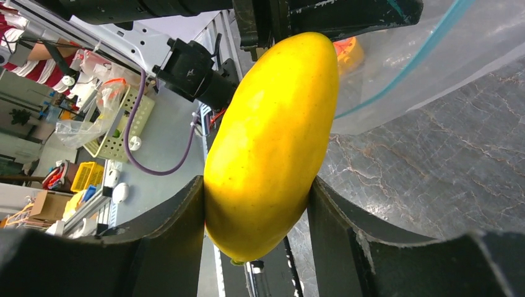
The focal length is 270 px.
Carrying the yellow mango to the basket at 90,173 means a horizontal move to the left in the frame.
the depth move for the basket at 90,173 to reach the yellow mango, relative to the camera, is closer
